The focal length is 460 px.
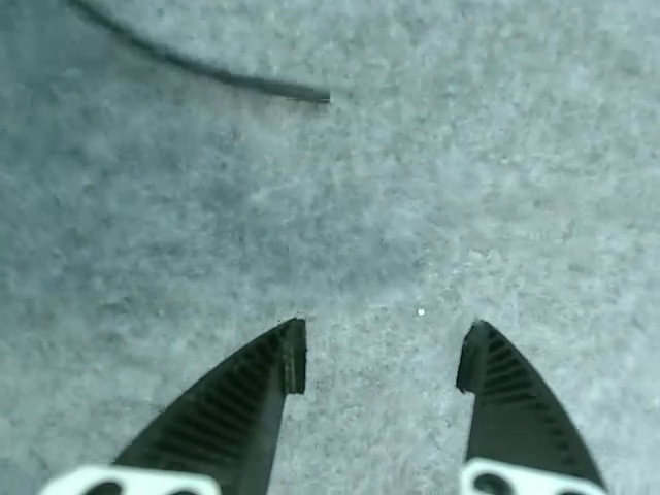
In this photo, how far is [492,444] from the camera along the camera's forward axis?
0.083 meters

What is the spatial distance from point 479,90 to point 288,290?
0.267 feet

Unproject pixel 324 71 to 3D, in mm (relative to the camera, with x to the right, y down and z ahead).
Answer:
(-5, -50, 131)

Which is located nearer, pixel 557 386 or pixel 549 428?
pixel 549 428

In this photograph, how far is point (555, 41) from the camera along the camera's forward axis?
0.133m

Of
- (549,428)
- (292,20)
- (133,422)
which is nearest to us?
(549,428)

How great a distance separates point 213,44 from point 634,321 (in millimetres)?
154

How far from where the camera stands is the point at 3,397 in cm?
14.5

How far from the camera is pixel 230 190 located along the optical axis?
136 millimetres

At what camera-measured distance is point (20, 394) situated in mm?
145

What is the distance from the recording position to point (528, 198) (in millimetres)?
141

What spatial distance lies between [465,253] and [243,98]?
0.080 m

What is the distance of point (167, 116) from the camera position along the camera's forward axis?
0.428ft

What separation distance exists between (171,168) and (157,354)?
5.7 centimetres

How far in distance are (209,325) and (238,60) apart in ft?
0.256

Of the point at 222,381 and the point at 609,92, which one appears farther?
the point at 609,92

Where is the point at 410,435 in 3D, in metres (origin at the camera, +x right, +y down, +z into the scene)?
(0.023, 0.062, 0.155)

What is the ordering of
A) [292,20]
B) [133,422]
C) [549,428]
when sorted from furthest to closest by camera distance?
[133,422], [292,20], [549,428]

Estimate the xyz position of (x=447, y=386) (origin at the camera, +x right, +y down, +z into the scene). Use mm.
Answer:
(34, 45, 152)

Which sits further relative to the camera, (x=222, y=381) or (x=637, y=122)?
(x=637, y=122)

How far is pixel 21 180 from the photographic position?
5.21 inches

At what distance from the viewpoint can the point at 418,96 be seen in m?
0.134

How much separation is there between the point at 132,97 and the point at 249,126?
0.106ft
